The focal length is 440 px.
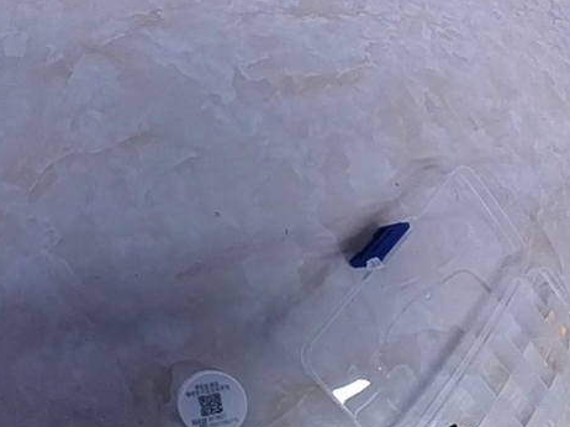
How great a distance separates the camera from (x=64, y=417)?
138 millimetres

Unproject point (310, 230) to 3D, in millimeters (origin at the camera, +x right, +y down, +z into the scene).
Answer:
(11, 7, 191)

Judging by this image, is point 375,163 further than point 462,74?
No

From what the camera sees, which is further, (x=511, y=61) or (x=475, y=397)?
(x=511, y=61)

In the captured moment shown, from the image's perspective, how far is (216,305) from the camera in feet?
0.555

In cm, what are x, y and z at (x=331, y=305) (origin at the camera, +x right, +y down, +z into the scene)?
(2.0, 3.9, 18.2)

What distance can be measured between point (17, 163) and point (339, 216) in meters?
0.146

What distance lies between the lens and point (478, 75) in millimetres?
261

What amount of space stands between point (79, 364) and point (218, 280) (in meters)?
0.065

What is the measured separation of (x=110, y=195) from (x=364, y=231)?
11.3 centimetres

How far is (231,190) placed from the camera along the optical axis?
0.614ft

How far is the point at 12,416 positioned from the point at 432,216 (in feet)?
0.689

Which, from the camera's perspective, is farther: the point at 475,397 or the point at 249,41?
the point at 249,41

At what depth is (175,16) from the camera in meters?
0.212

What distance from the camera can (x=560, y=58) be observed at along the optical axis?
0.310 m

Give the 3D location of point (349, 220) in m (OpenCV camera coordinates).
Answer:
(0.030, 0.003, 0.198)

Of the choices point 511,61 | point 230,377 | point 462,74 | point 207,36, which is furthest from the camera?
point 511,61

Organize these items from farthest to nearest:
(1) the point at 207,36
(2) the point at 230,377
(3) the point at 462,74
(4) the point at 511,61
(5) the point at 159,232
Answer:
(4) the point at 511,61 → (3) the point at 462,74 → (1) the point at 207,36 → (5) the point at 159,232 → (2) the point at 230,377

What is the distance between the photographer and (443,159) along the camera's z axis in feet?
0.742

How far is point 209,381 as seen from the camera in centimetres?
14.9

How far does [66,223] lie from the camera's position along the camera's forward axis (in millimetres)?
163

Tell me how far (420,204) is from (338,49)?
96 mm

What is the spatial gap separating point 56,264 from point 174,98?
9.2 centimetres
